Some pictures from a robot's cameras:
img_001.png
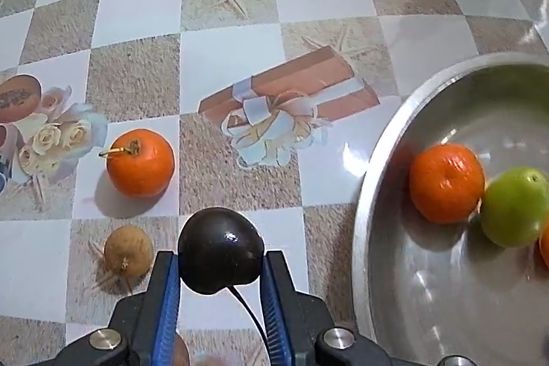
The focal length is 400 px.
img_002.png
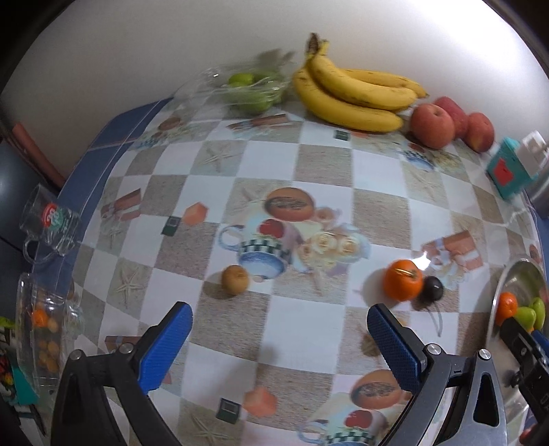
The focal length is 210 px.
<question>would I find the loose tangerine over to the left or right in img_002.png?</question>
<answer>right</answer>
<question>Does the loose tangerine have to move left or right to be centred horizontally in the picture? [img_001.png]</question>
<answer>right</answer>
